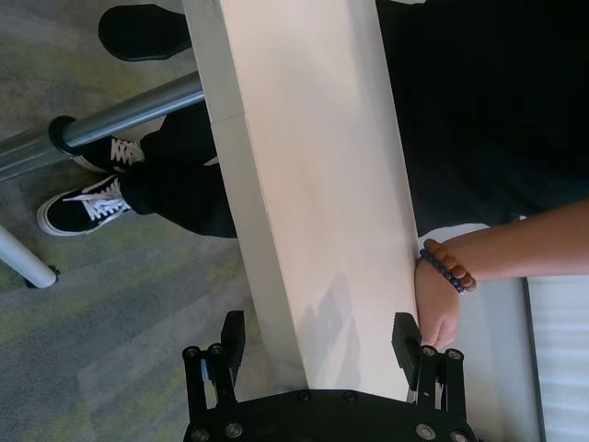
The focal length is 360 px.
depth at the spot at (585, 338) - 117 cm.
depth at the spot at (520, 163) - 45 cm.
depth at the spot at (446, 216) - 57 cm.
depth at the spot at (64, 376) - 81 cm.
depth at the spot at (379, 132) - 35 cm.
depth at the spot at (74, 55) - 93 cm.
